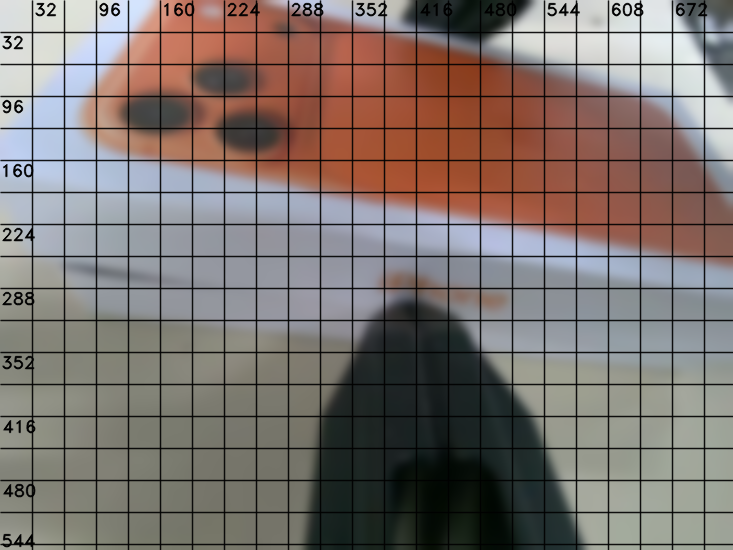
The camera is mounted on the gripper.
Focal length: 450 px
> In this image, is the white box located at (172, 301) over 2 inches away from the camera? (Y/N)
Y
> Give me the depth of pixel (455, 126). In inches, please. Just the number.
4.3
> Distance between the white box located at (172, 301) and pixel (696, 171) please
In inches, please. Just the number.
5.7
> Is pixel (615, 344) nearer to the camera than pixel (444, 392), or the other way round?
pixel (444, 392)
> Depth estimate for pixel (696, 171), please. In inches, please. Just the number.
5.0
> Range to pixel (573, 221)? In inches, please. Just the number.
3.8
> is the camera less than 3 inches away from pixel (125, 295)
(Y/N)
N
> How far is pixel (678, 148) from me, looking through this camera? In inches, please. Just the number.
5.2
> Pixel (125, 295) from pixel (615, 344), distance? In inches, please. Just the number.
4.6
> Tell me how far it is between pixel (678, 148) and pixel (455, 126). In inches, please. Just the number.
3.0
